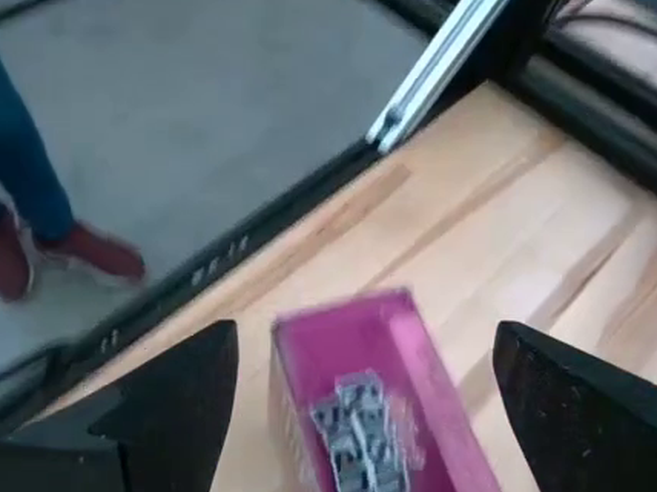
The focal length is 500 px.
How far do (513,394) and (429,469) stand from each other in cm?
2.6

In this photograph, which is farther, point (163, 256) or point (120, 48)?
point (120, 48)

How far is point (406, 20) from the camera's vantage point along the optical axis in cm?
38.3

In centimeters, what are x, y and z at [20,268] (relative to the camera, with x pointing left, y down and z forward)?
(65.1, 4.9, 103.3)

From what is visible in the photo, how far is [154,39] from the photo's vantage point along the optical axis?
147.9 centimetres

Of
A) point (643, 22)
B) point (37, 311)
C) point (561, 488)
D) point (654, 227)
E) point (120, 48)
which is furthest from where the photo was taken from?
point (120, 48)

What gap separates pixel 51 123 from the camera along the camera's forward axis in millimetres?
1262

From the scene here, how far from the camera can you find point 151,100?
4.404 ft

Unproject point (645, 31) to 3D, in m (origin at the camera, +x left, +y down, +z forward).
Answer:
(-0.257, -0.174, 0.407)

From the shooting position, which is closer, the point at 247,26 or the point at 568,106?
the point at 568,106

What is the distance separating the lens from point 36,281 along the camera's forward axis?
1.079 meters

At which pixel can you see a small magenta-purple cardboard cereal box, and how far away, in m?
(381, 410), 0.112 m

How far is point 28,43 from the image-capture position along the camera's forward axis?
55.37 inches

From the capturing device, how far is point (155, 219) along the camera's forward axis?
1145mm

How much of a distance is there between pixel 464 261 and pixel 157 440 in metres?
0.243

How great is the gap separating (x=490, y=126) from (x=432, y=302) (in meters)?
0.143

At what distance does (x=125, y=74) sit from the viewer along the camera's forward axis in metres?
1.387

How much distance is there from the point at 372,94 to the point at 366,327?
1.407 metres
